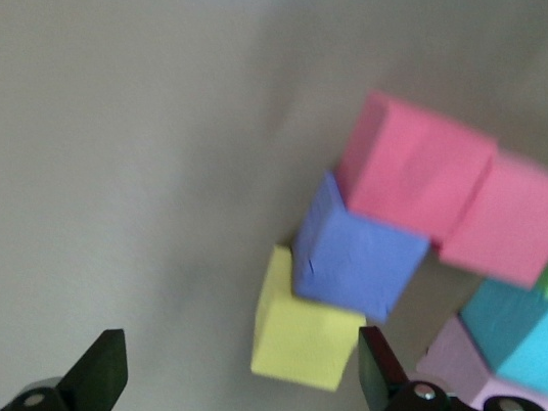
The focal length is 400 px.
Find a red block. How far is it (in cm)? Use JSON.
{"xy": [413, 166], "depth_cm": 19.8}
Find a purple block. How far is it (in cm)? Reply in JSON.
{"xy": [356, 262], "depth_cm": 22.1}
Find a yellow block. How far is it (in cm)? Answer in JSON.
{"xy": [304, 338], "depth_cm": 23.7}
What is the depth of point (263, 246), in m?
0.293
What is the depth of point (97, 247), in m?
0.300
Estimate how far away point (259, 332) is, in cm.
25.3
